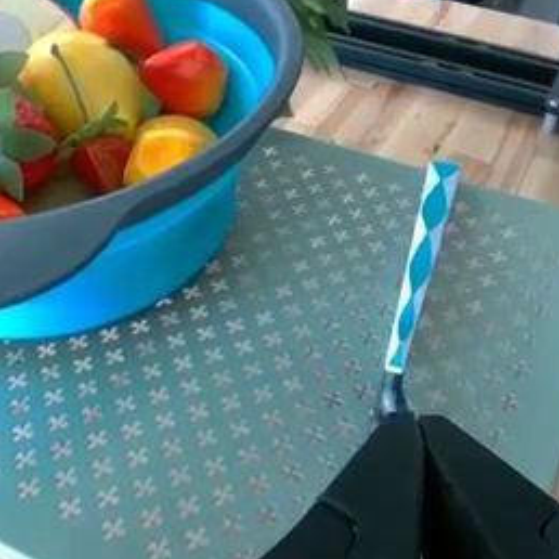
(1) Find the true width of the orange-red fruit seen at (183, 70). Roughly is fine. Spell it out.
Solution: three centimetres
(2) quick check: the bowl seen at (33, 276) or the orange-red fruit seen at (183, 70) closer to cam?
Solution: the bowl
(3) Estimate the distance that separates the orange-red fruit seen at (183, 70) and the bowl seen at (33, 276). Roughly is fine. Spell it out.
Solution: fourteen centimetres
